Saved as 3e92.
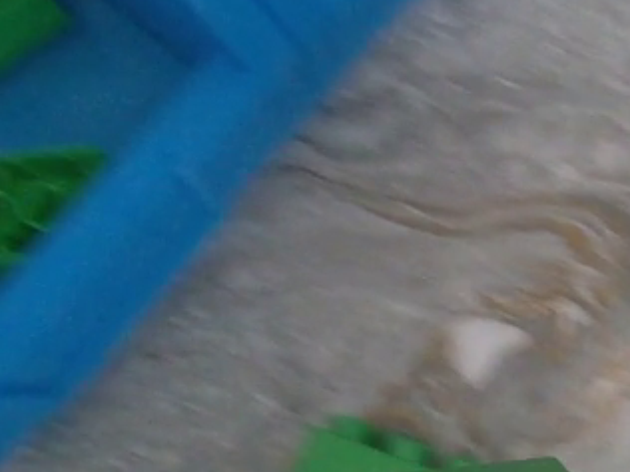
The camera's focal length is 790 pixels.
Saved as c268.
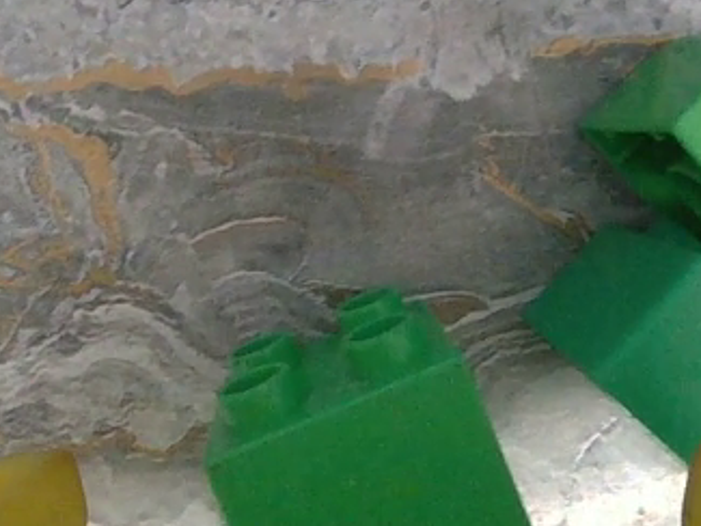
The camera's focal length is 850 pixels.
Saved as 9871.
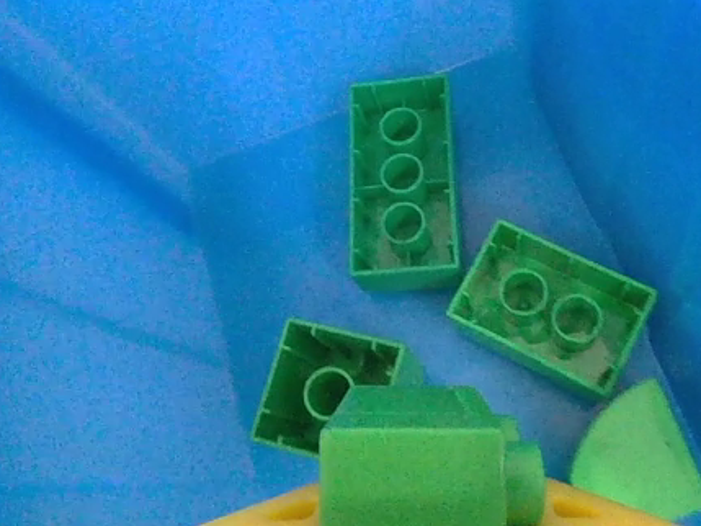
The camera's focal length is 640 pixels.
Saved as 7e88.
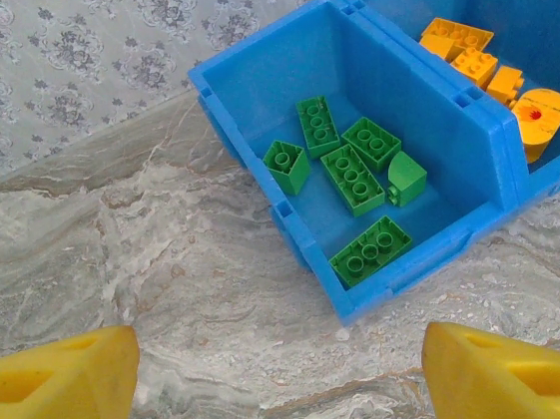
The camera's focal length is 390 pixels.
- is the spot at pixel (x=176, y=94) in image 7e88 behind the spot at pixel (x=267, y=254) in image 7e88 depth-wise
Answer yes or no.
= Yes.
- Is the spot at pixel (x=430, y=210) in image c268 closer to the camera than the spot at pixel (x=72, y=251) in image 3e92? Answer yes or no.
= Yes.
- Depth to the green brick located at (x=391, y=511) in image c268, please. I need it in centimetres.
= 9.7
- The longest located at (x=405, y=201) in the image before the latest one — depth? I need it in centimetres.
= 19.4
